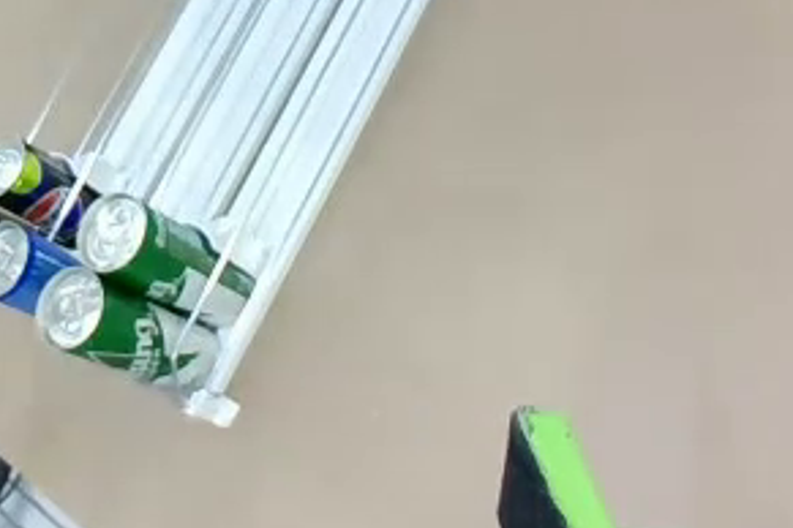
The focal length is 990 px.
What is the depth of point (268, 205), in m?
0.705
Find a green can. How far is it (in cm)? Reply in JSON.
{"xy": [156, 257], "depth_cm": 58.8}
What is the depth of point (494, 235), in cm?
61.4
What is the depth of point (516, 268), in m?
0.597
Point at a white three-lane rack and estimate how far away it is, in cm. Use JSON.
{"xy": [235, 115], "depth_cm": 75.8}
